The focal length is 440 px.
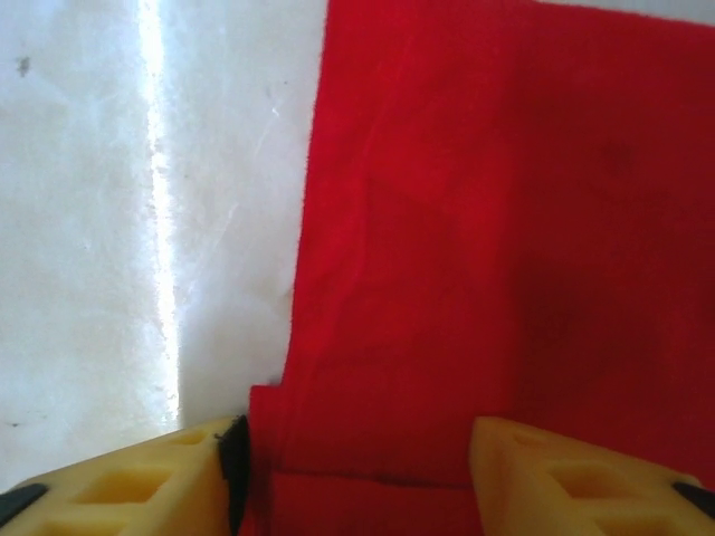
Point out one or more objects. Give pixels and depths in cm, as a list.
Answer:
- red t-shirt [468, 222]: 8.3 cm

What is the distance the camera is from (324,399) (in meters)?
0.087

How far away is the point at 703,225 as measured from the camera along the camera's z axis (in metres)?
0.083

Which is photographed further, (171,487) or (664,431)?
(664,431)

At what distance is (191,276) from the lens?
8.8cm

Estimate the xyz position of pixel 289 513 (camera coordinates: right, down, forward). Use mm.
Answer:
(-14, 50, 90)

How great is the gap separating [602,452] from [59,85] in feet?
0.380

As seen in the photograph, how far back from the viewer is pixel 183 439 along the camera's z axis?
0.080 metres

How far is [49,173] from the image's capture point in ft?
0.273

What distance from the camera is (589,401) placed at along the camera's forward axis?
0.290ft

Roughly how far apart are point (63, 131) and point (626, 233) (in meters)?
0.108

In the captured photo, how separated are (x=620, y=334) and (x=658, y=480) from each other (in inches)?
1.18

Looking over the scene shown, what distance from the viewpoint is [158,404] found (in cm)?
9.3

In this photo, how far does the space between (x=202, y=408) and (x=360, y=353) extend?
0.119 feet

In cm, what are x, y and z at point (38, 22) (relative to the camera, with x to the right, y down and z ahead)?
(-5.7, -4.5, 7.8)

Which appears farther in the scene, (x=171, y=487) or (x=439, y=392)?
(x=439, y=392)

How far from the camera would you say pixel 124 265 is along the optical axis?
0.087 m
